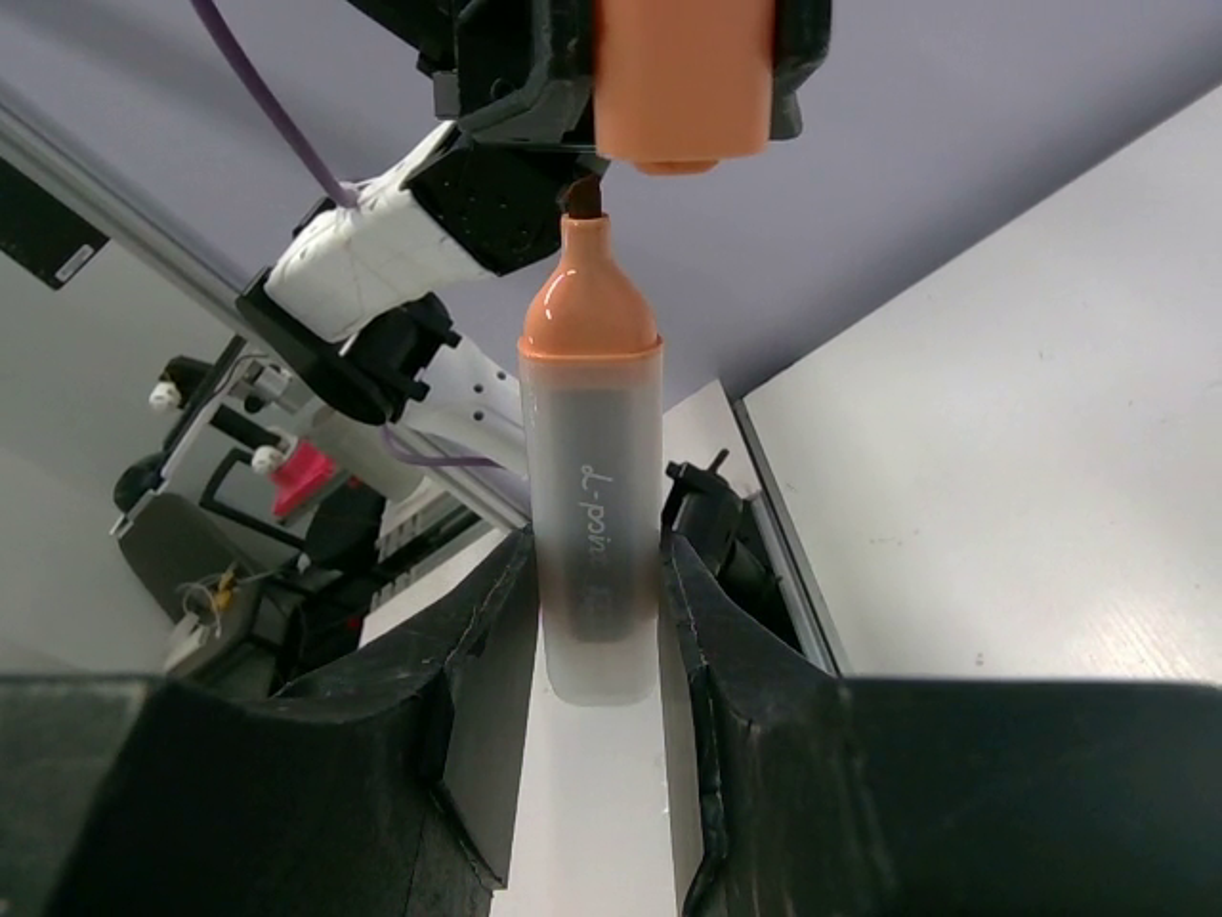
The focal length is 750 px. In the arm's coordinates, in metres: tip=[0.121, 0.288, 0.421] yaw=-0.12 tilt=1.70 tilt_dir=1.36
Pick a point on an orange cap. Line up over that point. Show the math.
Orange cap: at (680, 65)
Where the gripper would land: (598, 549)
Error right in the image ≈ 0.062 m
Error up in the image ≈ 0.002 m
Image right, in the arm's axes = (cos(yaw), sin(yaw)) = (cos(-0.12), sin(-0.12)) = (0.993, -0.120)
Image up, in the arm's axes = (-sin(yaw), cos(yaw)) = (0.120, 0.993)
Move = error right · image right + error up · image up = 0.062 · (0.993, -0.120) + 0.002 · (0.120, 0.993) = (0.062, -0.005) m
Target = tip + move = (0.121, 0.288) + (0.062, -0.005) = (0.183, 0.283) m
Length of the move = √(0.062² + (-0.005)²) = 0.062 m
Already lined up (within 0.02 m)? 0.062 ≥ 0.02, so no
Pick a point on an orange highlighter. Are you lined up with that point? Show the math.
Orange highlighter: at (592, 344)
Where the gripper would land: (598, 549)
Error right in the image ≈ 0.028 m
Error up in the image ≈ 0.000 m
Image right, in the arm's axes = (cos(yaw), sin(yaw)) = (cos(-0.12), sin(-0.12)) = (0.993, -0.120)
Image up, in the arm's axes = (-sin(yaw), cos(yaw)) = (0.120, 0.993)
Move = error right · image right + error up · image up = 0.028 · (0.993, -0.120) + 0.000 · (0.120, 0.993) = (0.028, -0.003) m
Target = tip + move = (0.121, 0.288) + (0.028, -0.003) = (0.149, 0.285) m
Length of the move = √(0.028² + (-0.003)²) = 0.028 m
Lined up (within 0.02 m)? 0.028 ≥ 0.02, so no
